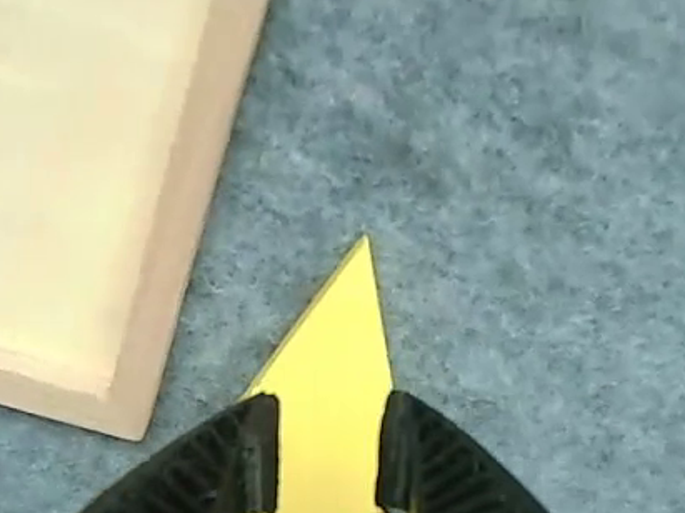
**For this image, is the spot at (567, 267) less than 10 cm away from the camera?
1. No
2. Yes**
1

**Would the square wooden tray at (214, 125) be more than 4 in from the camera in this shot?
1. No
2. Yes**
2

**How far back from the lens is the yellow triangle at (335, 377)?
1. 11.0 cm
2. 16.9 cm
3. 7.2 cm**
2

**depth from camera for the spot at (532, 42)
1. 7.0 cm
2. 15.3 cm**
2

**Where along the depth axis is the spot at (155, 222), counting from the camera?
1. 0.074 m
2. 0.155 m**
2

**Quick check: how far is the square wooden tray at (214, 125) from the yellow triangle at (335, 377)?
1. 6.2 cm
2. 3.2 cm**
1

